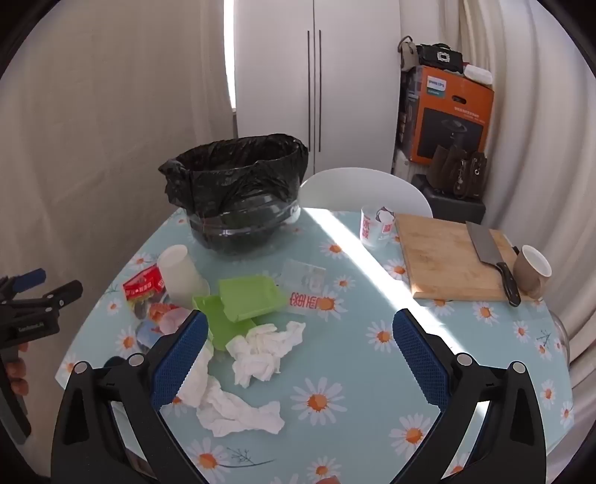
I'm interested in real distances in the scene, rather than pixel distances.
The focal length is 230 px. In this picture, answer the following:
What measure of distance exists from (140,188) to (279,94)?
962 millimetres

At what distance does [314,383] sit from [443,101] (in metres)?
1.210

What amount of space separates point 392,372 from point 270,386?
0.520 feet

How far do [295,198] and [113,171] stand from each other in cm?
59.6

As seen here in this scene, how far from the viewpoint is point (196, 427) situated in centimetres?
19.5

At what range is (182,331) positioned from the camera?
0.280 ft

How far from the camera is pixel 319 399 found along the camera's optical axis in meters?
0.233

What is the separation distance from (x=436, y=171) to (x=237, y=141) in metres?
0.903

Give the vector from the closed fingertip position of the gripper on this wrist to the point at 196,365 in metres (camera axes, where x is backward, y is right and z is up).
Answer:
(-0.090, -0.117, -0.098)

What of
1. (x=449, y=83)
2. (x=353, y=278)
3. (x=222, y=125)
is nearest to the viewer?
(x=353, y=278)

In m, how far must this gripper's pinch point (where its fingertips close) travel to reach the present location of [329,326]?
0.208

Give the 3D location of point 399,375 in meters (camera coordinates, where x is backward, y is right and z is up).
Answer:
(-0.248, 0.136, -0.169)

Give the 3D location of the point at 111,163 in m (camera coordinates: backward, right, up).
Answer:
(-0.496, -0.572, 0.259)

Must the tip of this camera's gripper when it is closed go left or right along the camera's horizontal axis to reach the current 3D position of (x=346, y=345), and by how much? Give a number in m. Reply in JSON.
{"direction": "right", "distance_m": 0.066}

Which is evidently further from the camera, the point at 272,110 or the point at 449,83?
the point at 272,110

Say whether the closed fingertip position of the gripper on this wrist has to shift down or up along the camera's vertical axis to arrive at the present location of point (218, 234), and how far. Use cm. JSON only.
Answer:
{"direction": "up", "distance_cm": 5.8}

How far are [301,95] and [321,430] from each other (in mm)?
1437

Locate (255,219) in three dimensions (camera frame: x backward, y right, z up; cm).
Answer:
(-36.6, -6.8, 4.6)

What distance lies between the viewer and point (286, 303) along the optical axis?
317mm

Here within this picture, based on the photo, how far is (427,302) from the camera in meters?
0.336

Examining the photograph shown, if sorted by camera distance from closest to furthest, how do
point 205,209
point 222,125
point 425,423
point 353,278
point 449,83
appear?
1. point 425,423
2. point 205,209
3. point 353,278
4. point 449,83
5. point 222,125

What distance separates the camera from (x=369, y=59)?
2.989 ft

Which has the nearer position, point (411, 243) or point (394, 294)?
point (394, 294)

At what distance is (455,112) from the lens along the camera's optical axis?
2.535ft

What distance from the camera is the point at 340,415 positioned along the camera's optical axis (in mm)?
215

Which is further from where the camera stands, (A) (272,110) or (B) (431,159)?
(A) (272,110)

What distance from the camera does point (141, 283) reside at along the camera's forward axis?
1.180ft
